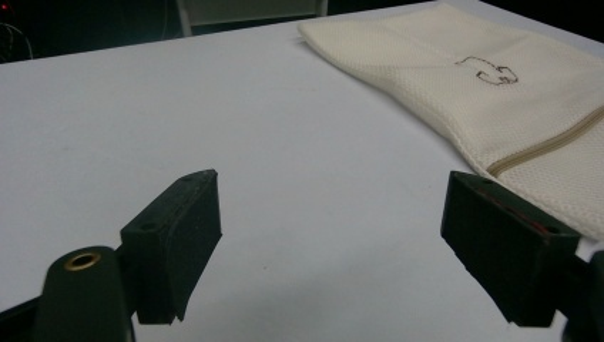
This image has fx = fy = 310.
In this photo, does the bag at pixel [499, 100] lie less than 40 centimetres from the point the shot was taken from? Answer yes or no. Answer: yes
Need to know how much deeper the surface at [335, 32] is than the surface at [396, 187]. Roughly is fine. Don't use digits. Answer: seventeen centimetres
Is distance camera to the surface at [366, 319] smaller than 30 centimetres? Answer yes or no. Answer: yes
